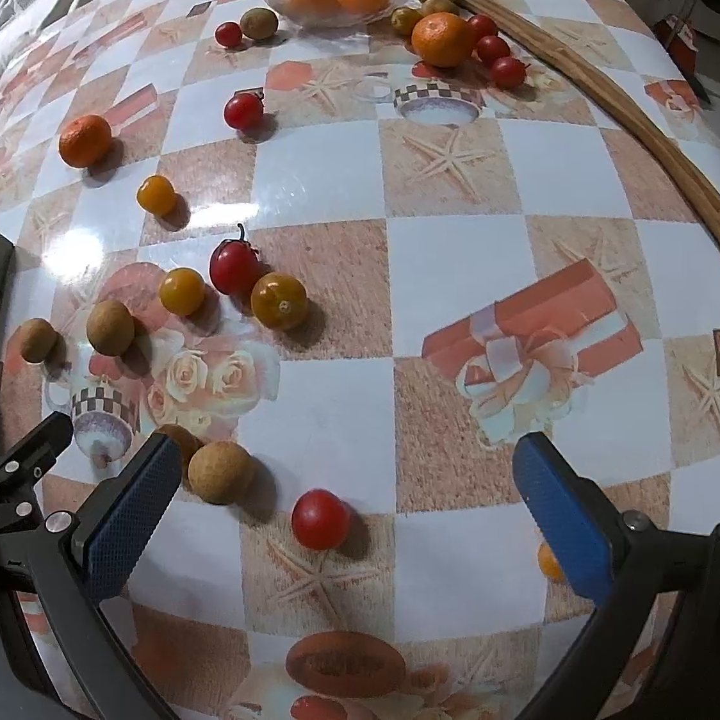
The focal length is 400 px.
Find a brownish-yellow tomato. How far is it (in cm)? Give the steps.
Position in the image: (278, 299)
Opposite edges: (250, 301), (308, 301)
Size in the image = 308 − 250 = 58 px
True size ≈ 2.3 cm
Depth = focal length × true size ÷ size in the image = 400 × 2.3 ÷ 58 = 15.9 cm
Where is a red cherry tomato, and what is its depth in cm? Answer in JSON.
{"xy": [321, 519], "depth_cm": 13.0}
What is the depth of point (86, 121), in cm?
19.2
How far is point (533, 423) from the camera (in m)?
0.145
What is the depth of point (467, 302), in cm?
16.1
